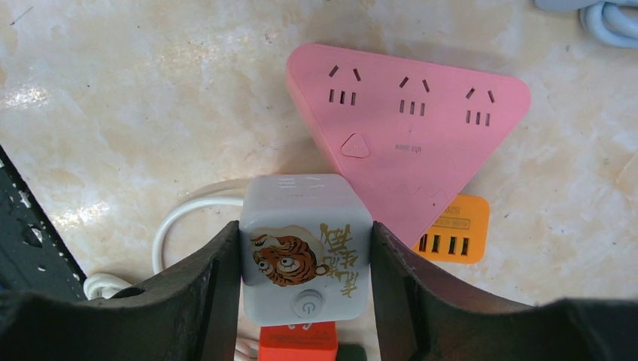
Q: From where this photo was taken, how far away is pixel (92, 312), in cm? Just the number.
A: 4.2
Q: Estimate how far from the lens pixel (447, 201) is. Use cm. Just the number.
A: 19.7
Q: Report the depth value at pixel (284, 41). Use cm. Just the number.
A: 20.8
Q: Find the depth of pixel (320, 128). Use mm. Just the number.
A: 189
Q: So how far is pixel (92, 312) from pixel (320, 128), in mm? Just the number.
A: 157
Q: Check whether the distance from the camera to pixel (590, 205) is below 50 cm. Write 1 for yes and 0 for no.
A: 1
